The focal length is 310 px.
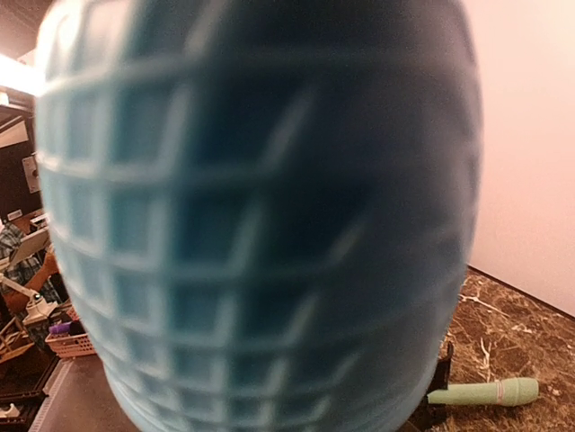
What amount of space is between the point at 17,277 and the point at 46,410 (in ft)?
2.733

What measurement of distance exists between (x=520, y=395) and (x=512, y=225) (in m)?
0.390

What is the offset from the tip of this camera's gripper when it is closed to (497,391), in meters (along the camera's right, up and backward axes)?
(0.315, -0.199, -0.225)

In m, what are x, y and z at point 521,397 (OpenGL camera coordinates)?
(0.347, -0.258, -0.293)

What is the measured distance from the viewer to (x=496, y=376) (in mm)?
376

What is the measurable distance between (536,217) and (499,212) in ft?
0.351

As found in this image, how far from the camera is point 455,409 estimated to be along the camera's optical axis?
1.178ft

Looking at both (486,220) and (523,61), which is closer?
(523,61)

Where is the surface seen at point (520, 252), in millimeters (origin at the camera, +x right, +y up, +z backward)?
(541, -79, -541)

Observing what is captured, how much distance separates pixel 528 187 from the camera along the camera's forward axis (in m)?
0.481

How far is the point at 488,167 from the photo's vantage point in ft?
1.908

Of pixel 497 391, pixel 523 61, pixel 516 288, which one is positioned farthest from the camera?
pixel 516 288

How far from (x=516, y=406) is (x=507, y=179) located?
1.480ft

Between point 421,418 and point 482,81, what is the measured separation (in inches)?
25.42

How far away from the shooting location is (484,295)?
0.577m

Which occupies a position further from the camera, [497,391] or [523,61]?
[523,61]

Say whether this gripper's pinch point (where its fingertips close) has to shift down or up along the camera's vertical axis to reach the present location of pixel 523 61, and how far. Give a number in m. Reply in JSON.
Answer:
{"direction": "up", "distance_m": 0.337}

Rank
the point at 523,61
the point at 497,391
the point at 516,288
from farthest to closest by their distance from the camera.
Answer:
1. the point at 516,288
2. the point at 523,61
3. the point at 497,391

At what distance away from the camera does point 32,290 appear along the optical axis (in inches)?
43.09

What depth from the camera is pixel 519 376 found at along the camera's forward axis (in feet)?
1.150

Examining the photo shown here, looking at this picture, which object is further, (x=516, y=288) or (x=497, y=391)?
(x=516, y=288)

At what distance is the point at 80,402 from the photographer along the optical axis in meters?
0.565

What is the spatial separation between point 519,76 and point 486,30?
118mm

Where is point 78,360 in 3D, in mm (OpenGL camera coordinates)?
(-630, -450, -755)

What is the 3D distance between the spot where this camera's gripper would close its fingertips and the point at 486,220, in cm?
73.9

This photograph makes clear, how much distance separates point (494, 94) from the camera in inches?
19.42
